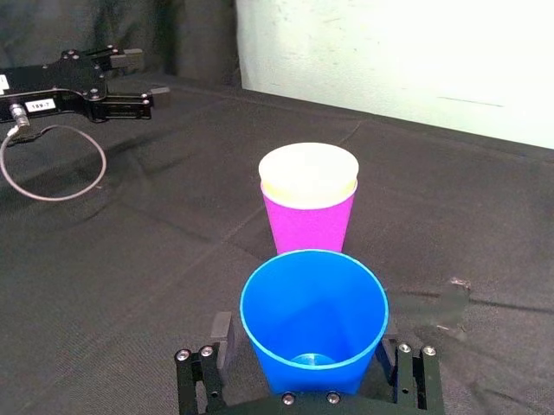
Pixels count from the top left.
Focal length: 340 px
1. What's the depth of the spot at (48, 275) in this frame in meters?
0.284 m
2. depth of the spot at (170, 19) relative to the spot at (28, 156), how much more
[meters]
0.321 m
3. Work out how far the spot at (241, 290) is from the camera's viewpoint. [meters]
0.260 m
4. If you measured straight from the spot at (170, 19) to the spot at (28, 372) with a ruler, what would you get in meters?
0.800 m
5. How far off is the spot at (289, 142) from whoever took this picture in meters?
0.458 m
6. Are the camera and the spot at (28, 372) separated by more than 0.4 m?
nope
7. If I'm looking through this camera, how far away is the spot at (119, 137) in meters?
0.499 m
